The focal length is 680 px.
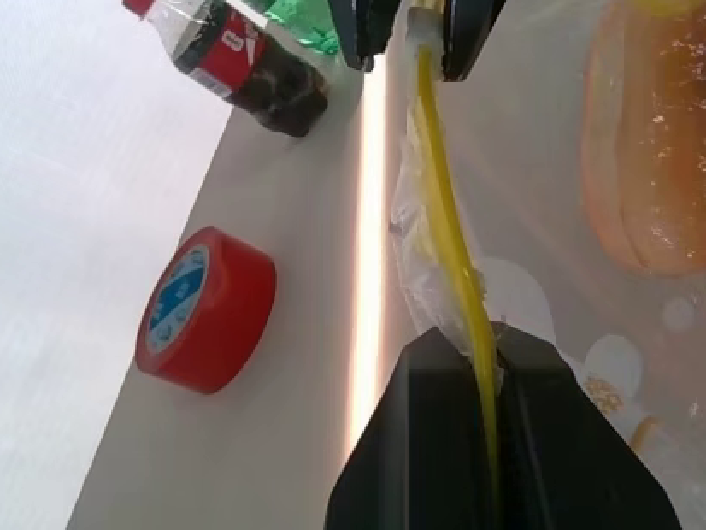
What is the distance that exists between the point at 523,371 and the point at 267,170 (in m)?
0.541

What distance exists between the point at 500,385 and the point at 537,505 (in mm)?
16

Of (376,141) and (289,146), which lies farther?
(289,146)

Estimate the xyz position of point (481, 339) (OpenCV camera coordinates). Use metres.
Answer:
(0.015, 0.009, 0.077)

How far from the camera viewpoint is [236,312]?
1.499 feet

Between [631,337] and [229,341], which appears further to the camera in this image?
[229,341]

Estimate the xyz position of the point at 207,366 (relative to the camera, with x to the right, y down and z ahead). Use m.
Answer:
(-0.096, 0.069, 0.463)

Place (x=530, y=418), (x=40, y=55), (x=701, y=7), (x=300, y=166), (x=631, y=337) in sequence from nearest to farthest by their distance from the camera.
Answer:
(x=530, y=418) < (x=701, y=7) < (x=631, y=337) < (x=300, y=166) < (x=40, y=55)

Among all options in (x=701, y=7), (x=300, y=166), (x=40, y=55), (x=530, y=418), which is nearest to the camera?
(x=530, y=418)

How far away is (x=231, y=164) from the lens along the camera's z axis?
26.20 inches

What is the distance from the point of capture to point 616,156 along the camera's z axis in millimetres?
165

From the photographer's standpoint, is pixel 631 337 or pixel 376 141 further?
pixel 376 141

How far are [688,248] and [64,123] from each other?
2.605 ft

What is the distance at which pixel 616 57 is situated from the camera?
0.163 m

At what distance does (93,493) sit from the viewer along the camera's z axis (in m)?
0.576

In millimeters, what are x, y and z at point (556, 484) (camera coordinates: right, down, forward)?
(19, 20, 61)

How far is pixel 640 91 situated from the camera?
0.159 meters

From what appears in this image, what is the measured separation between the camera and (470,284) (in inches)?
3.21

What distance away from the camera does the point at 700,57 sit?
15.3 cm

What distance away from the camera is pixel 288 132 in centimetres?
56.0

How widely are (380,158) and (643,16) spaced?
0.292 m

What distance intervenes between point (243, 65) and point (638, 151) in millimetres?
391
